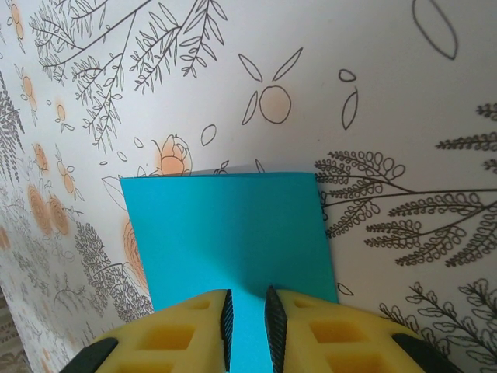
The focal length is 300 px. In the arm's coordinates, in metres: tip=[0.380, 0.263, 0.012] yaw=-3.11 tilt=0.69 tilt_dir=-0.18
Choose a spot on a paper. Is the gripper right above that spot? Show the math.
Paper: pixel (233, 232)
Where the gripper would land: (259, 297)
Offset right in the image ~ -0.008 m
Offset up in the image ~ 0.019 m
Image right, in the arm's axes = (cos(yaw), sin(yaw)) = (cos(-3.11), sin(-3.11)) = (-1.000, -0.032)
Image up, in the arm's axes = (-sin(yaw), cos(yaw)) = (0.032, -1.000)
Move = offset right * image right + offset up * image up = -0.008 * (-1.000, -0.032) + 0.019 * (0.032, -1.000) = (0.009, -0.019) m
Target = tip + move = (0.380, 0.263) + (0.009, -0.019) = (0.389, 0.244) m
Length of the move = sqrt(0.009**2 + (-0.019)**2) = 0.021 m
Lined up (within 0.02 m)? 0.021 >= 0.02, so no
